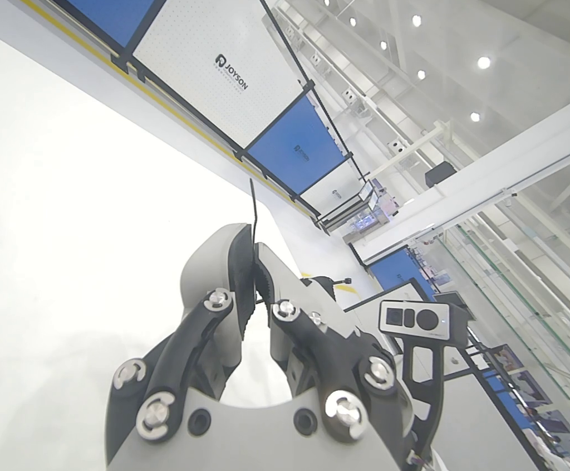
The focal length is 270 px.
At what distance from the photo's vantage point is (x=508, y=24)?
329.3cm

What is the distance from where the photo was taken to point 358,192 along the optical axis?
3.499m

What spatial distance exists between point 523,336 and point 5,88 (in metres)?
5.555

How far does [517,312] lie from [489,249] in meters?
1.009

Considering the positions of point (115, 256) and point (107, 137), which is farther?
point (107, 137)

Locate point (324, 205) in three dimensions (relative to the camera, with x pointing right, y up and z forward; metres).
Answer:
(0.545, 0.419, 3.651)

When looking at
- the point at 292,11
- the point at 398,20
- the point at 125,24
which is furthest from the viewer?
the point at 292,11

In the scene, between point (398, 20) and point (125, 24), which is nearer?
point (125, 24)

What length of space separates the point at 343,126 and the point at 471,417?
17.613 feet

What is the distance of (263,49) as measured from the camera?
192.2 centimetres

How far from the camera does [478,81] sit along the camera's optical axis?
4043mm

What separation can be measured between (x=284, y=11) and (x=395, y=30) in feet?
7.766

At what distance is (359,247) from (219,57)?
10.439ft

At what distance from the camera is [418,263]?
4.089m

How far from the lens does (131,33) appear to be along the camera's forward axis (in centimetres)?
159.7

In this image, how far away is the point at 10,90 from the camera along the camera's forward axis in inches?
10.03

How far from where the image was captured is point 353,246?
4.218 meters

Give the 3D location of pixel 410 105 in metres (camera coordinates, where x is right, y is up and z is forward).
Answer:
(2.394, 2.513, 5.264)

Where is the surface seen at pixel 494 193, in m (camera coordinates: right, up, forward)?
(2.470, 0.504, 3.317)

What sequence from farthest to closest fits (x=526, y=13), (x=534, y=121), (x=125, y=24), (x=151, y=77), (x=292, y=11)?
(x=292, y=11) → (x=534, y=121) → (x=526, y=13) → (x=151, y=77) → (x=125, y=24)

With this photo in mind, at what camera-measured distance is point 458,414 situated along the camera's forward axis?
747 millimetres

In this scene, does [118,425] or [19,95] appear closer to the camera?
[118,425]

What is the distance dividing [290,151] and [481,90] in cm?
334.9
